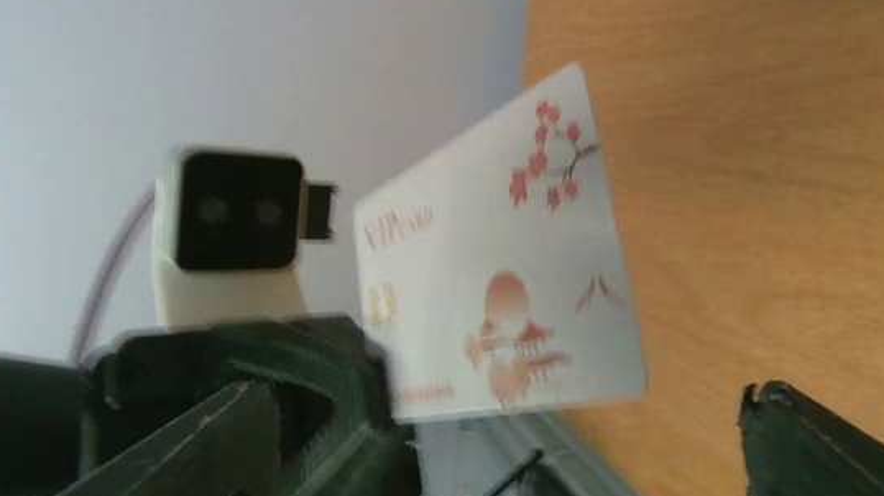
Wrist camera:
Question: How far up or down in the gripper frame must the TCP shift to be aligned with the card at (x=497, y=294)?
Answer: 0.1 centimetres up

Question: How far forward must the end effector still travel before its fingertips draw even with the card at (x=497, y=294)?
1: 1.4 centimetres 2: 2.9 centimetres
Answer: 2

Question: The card at (x=497, y=294), left or right of the fingertips, and how much?
Answer: 0.2 centimetres to the left

